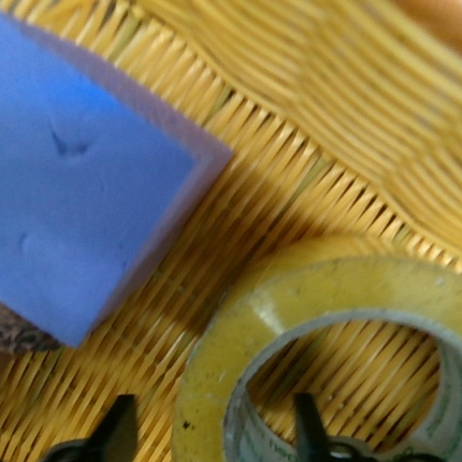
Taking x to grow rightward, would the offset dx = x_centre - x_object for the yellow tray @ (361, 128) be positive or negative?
Negative
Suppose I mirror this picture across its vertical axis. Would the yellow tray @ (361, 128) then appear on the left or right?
Left
